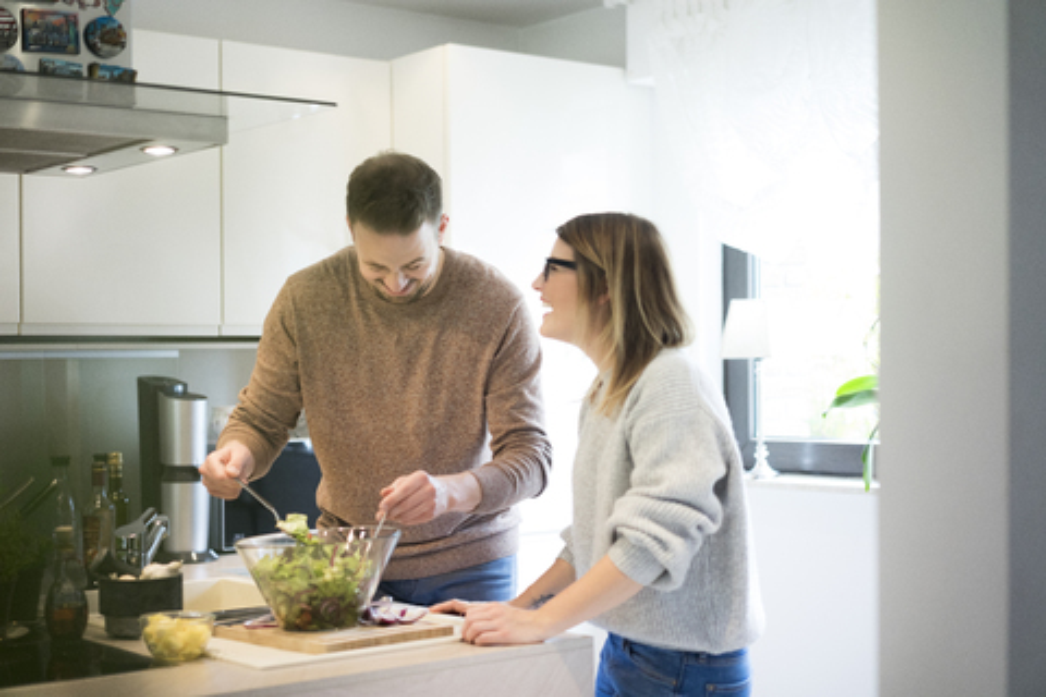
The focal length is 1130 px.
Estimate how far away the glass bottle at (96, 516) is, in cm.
223.2
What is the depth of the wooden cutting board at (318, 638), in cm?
142.3
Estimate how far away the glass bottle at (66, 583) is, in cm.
153.2
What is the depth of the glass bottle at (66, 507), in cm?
209.6
